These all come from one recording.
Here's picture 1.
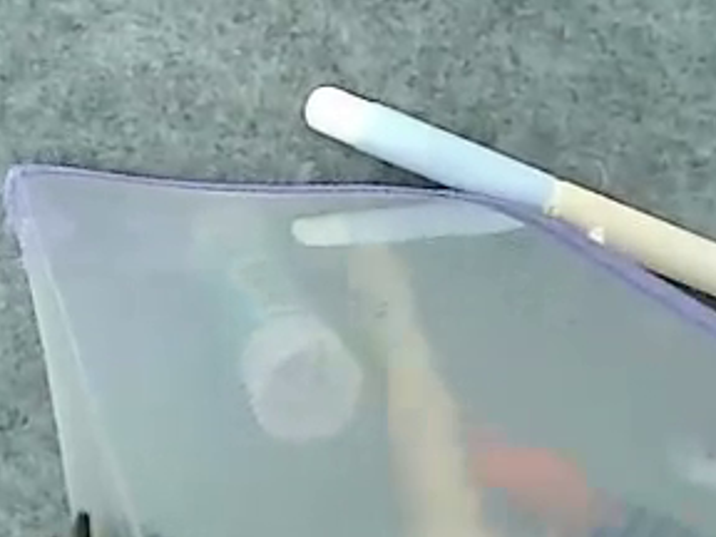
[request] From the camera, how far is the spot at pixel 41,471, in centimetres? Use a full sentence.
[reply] From the lens, the spot at pixel 41,471 is about 25.0 cm away.
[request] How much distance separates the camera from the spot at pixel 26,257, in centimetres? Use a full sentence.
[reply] The spot at pixel 26,257 is at a depth of 24.0 cm.
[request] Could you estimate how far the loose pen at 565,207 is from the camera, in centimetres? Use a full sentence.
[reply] From where the picture was taken, the loose pen at 565,207 is about 28.5 cm away.
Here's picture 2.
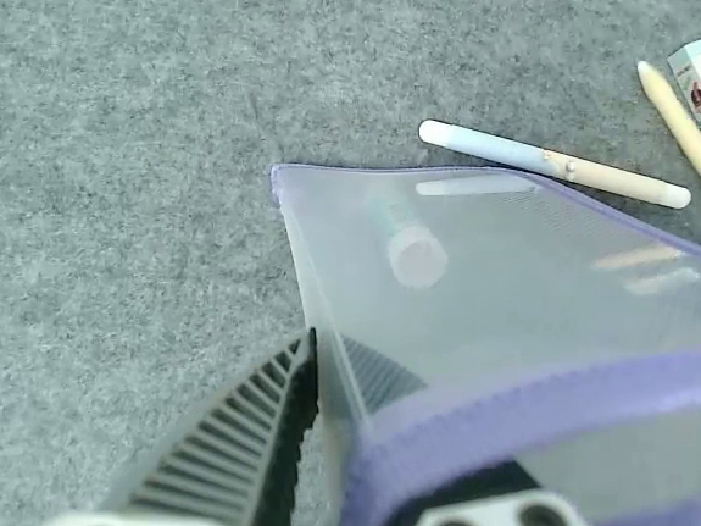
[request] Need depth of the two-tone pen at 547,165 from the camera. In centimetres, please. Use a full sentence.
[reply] The depth of the two-tone pen at 547,165 is 27.6 cm.
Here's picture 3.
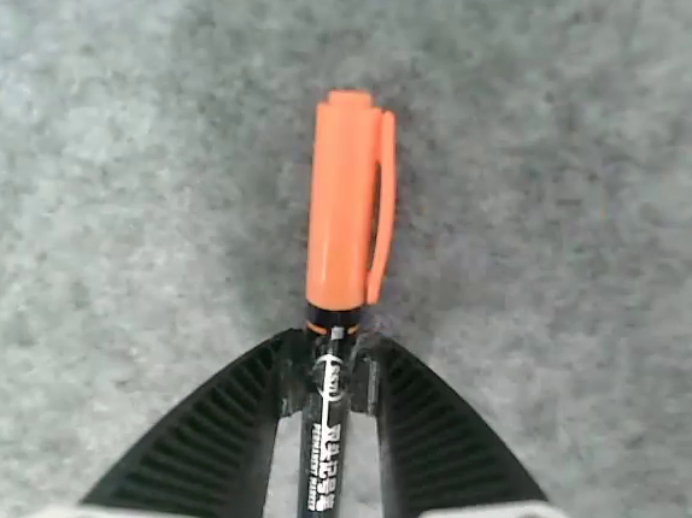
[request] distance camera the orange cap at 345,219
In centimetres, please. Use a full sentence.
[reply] In this image, the depth of the orange cap at 345,219 is roughly 10.1 cm.
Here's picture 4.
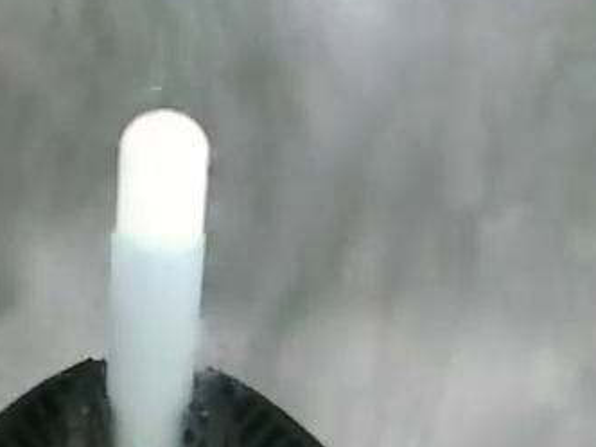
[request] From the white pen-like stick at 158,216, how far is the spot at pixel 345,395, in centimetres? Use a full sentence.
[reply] A string stretched from the white pen-like stick at 158,216 to the spot at pixel 345,395 would measure 6.8 cm.
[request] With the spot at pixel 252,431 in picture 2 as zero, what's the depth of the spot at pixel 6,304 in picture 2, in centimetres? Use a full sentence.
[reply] Depth-wise, the spot at pixel 6,304 in picture 2 exceeds the spot at pixel 252,431 in picture 2 by 15.9 cm.
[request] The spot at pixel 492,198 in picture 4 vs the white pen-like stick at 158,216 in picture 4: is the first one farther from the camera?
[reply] Yes.
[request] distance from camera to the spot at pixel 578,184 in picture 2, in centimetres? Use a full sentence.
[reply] Along the camera's viewing axis, the spot at pixel 578,184 in picture 2 is 27.8 cm out.
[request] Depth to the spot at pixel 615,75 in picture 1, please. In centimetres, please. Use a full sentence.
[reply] From the lens, the spot at pixel 615,75 in picture 1 is about 30.7 cm away.
